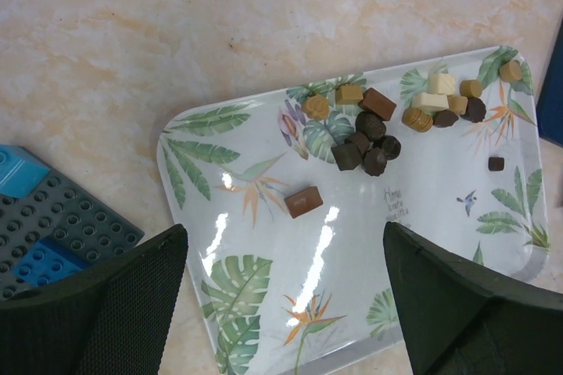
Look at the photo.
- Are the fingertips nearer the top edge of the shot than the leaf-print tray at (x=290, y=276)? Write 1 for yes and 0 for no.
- 1
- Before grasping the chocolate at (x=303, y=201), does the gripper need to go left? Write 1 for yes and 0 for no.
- 0
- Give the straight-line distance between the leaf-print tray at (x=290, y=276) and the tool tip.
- 22.4 cm
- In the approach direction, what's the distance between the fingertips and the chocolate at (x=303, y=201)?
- 12.6 cm
